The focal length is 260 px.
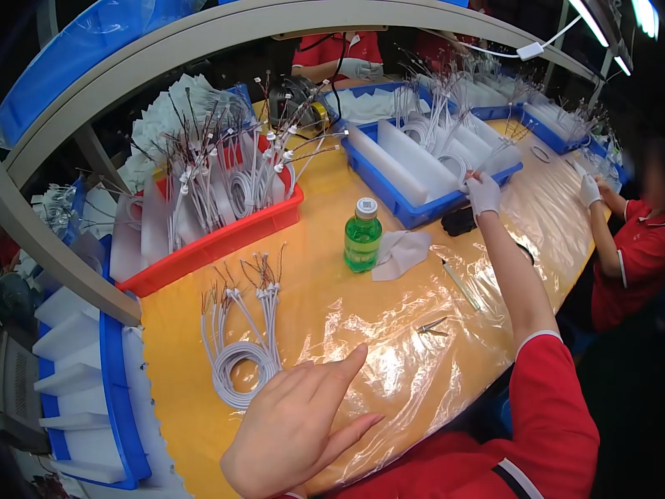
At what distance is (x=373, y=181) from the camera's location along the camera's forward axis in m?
0.537

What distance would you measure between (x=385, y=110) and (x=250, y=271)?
2.223ft

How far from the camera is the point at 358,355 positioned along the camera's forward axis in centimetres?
18.9

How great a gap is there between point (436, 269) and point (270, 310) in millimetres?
310

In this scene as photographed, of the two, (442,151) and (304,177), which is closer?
(442,151)

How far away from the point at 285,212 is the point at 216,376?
1.043 feet

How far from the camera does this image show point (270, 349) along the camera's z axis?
36.2cm

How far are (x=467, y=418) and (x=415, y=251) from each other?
0.376m

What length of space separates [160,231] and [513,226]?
79.7cm

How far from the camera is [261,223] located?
1.543ft

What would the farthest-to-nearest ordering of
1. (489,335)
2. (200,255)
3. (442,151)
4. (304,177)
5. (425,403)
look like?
(304,177)
(442,151)
(200,255)
(489,335)
(425,403)

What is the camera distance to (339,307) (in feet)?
1.380

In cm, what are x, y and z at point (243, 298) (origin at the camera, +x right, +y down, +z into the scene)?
(-16.2, 8.8, 44.1)

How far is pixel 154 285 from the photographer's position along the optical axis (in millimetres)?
430

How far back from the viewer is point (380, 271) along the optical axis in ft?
1.500

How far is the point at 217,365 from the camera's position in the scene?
0.326 meters

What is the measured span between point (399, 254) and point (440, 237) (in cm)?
11.2

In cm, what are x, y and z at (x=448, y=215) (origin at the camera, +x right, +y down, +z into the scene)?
(25.0, -7.4, 51.5)

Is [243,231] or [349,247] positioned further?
[243,231]

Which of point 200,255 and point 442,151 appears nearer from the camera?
point 200,255

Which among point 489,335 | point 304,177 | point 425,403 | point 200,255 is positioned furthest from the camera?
point 304,177

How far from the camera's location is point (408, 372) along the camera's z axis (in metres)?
0.361

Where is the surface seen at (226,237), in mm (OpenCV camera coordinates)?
(-197, -23, 450)
